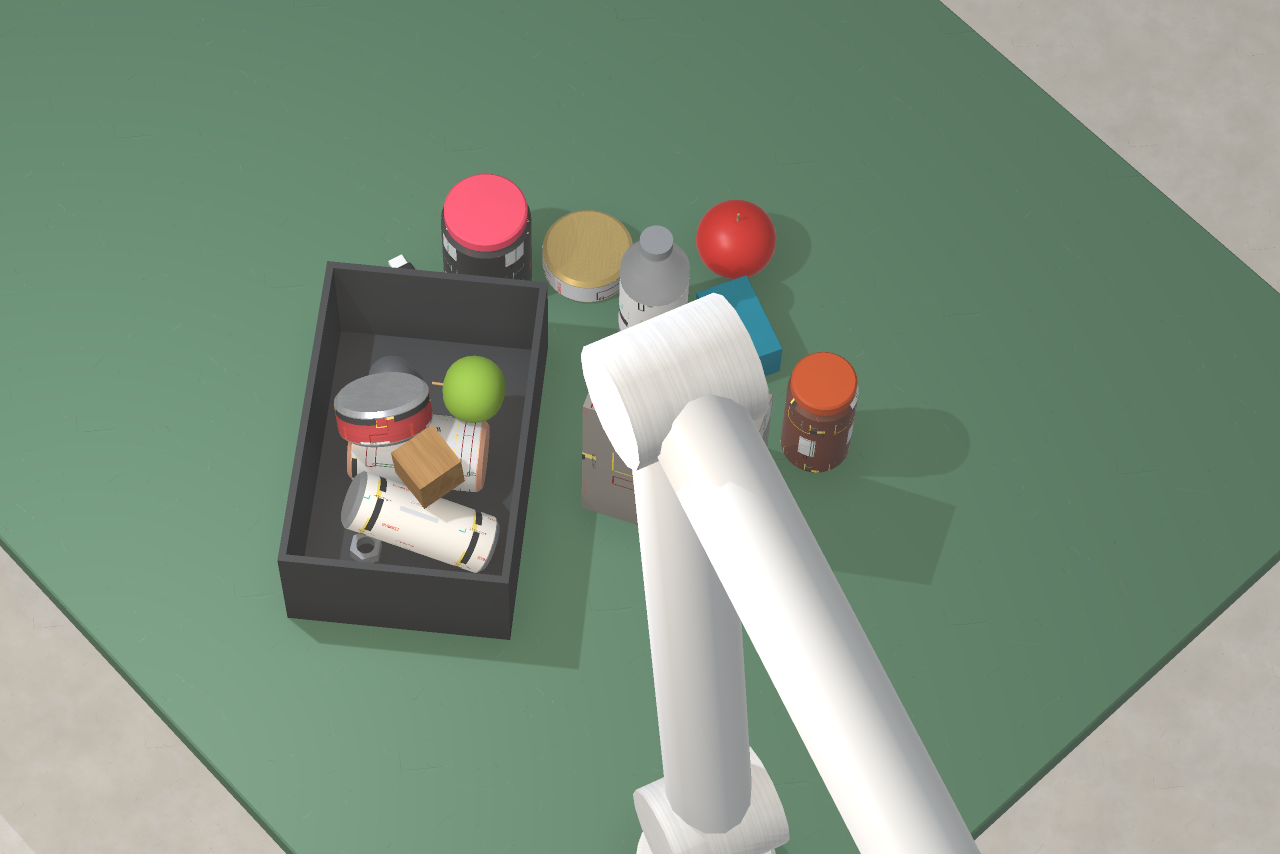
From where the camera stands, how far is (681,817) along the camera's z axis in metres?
2.680

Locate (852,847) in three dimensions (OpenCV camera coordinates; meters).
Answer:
(0.184, 0.364, 2.865)

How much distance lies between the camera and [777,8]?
3.268 m

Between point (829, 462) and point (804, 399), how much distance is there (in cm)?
10.8

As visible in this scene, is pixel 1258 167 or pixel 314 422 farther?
pixel 1258 167

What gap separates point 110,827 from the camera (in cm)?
355.2

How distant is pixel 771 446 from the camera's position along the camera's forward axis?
9.984 ft

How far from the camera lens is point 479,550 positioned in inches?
115.46

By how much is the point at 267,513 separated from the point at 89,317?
26.8cm

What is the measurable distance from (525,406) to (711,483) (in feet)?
2.407

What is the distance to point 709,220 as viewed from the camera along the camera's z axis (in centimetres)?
308.3

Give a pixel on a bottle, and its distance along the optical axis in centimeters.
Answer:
(652, 278), 297.3 centimeters

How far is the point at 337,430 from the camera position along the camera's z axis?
3.038 meters

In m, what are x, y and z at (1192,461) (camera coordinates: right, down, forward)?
(0.508, 0.032, 3.045)

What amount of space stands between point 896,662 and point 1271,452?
413 millimetres

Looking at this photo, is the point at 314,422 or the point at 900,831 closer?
the point at 900,831

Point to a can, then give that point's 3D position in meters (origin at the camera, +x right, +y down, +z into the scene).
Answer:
(418, 525), at (-0.195, 0.087, 2.915)

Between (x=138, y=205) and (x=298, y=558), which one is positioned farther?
(x=138, y=205)

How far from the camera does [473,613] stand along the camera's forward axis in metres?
2.905
